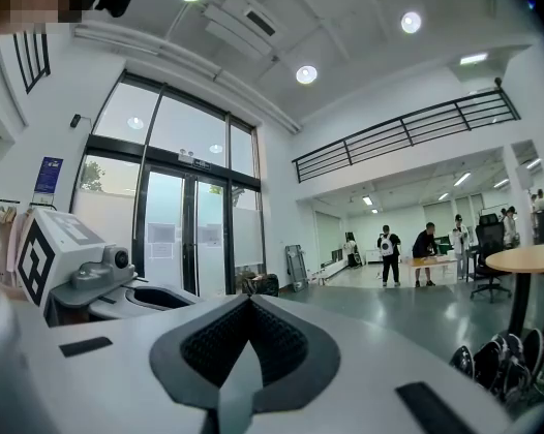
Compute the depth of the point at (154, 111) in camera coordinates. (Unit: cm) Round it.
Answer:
211 cm from the camera.
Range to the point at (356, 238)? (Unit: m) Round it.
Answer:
Roughly 7.42 m from the viewpoint.
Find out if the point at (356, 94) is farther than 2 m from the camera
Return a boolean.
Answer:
true
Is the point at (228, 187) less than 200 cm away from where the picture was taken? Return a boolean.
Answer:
false
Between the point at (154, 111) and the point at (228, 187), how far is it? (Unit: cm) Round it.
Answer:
Approximately 214 cm.
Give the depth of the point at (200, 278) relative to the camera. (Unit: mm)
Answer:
Approximately 2394 mm.
